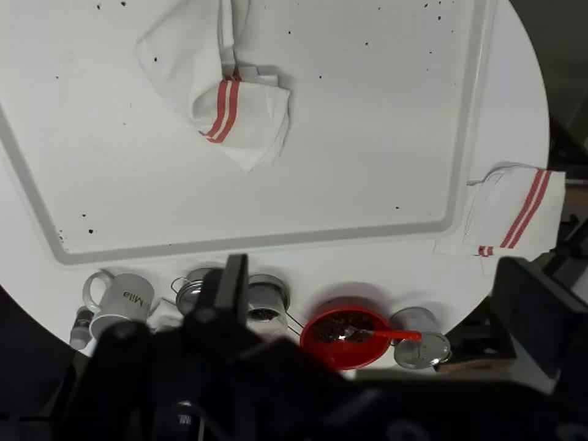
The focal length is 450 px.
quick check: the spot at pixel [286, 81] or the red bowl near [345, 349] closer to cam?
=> Looks like the spot at pixel [286, 81].
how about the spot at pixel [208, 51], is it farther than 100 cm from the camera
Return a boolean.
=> false
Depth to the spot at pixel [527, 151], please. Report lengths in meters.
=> That's 0.659 m.
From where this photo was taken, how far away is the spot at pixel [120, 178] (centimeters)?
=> Approximately 65.8 cm.
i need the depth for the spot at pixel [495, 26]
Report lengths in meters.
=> I'd say 0.558 m.
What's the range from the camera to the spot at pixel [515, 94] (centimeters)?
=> I'd estimate 60.9 cm.
